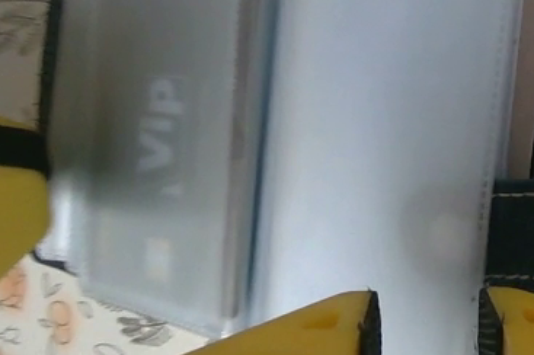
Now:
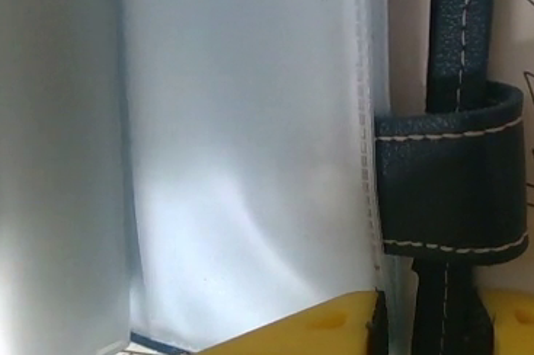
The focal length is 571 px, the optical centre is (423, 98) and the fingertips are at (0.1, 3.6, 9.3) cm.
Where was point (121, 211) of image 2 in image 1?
[248, 231]
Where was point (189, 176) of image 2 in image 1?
[316, 209]
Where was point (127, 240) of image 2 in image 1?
[251, 254]
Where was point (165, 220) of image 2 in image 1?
[289, 240]
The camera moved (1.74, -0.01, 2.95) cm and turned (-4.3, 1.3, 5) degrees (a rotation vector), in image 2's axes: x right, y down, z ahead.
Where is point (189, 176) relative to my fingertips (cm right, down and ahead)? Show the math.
In image 1: (316, 209)
Lens distortion: small
With the camera's turn undone = (316, 209) rotated by (4.3, -1.3, -5) degrees = (312, 175)
Disparity in x = 312 - 189 = 123 px
Pixels from centre = 312 - 423 = -111 px
Depth = (focal length * move right - pixels from centre * move ahead) / disparity = (571 * 1.74 - (-111) * 2.95) / 123 = (993.54 - (-327.45)) / 123 = 1320.99 / 123 = 10.7 cm
Right of the camera = (x - centre x) * depth / focal length = (189 - 423) * 10.7 / 571 = -4.4 cm
Down from the camera = (y - centre y) * depth / focal length = (176 - 98) * 10.7 / 571 = 1.5 cm
Offset = (right, down, depth) - fingertips = (-4.4, 1.5, 10.7) - (0.1, 3.6, 9.3) = (-4.5, -2.1, 1.4) cm
Between the fingers? no
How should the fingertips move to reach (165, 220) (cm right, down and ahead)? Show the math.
In image 1: (289, 240)
Lens distortion: small
With the camera's turn undone = (289, 240) rotated by (4.3, -1.3, -5) degrees = (289, 207)
Disparity in x = 289 - 165 = 124 px
Pixels from centre = 289 - 423 = -134 px
Depth = (focal length * move right - pixels from centre * move ahead) / disparity = (571 * 1.74 - (-134) * 2.95) / 124 = (993.54 - (-395.3)) / 124 = 1388.84 / 124 = 11.2 cm
Right of the camera = (x - centre x) * depth / focal length = (165 - 423) * 11.2 / 571 = -5.1 cm
Down from the camera = (y - centre y) * depth / focal length = (220 - 98) * 11.2 / 571 = 2.4 cm
Offset = (right, down, depth) - fingertips = (-5.1, 2.4, 11.2) - (0.1, 3.6, 9.3) = (-5.2, -1.2, 1.9) cm
Between the fingers? no
